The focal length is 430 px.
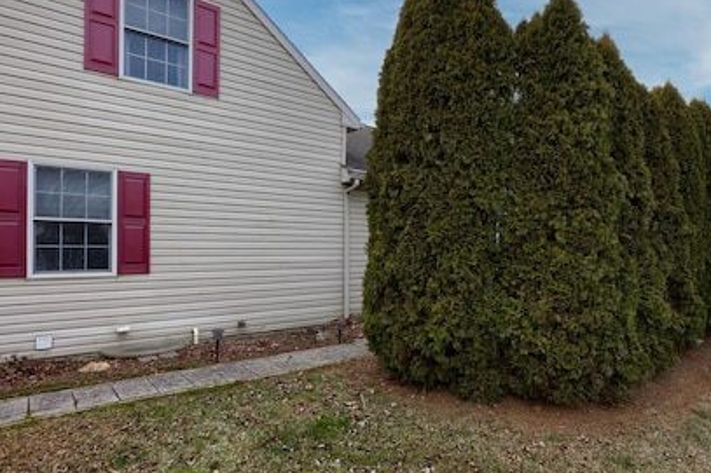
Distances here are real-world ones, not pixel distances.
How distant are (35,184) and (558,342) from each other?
6.41 meters

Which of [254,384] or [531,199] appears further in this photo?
[254,384]

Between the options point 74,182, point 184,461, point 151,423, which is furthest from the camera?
point 74,182

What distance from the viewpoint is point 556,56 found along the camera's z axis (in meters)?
3.87

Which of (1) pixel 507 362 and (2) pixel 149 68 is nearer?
(1) pixel 507 362

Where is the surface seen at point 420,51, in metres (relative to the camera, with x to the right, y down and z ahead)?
(0.69, -1.86, 4.30)

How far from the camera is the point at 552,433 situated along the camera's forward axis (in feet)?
11.5

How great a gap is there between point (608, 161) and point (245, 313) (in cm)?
591

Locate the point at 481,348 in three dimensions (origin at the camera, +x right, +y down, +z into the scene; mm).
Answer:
(1233, 1071, 3987)

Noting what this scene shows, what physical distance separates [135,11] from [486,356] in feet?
22.0

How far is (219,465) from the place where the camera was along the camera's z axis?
3.19 metres

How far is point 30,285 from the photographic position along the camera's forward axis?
19.8 ft

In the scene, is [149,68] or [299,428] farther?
[149,68]

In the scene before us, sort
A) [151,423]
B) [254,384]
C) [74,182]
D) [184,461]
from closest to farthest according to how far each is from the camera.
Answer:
1. [184,461]
2. [151,423]
3. [254,384]
4. [74,182]

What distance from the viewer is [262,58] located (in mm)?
7562

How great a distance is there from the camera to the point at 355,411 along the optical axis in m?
3.98

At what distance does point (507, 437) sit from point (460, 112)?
9.73ft

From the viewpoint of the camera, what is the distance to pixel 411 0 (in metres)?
4.50

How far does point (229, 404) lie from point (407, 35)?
404 cm

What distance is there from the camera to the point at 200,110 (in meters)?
7.04

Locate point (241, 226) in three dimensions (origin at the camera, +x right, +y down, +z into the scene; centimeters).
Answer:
(-177, -17, 749)

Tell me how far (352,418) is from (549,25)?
408 centimetres

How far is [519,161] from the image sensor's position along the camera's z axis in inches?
156
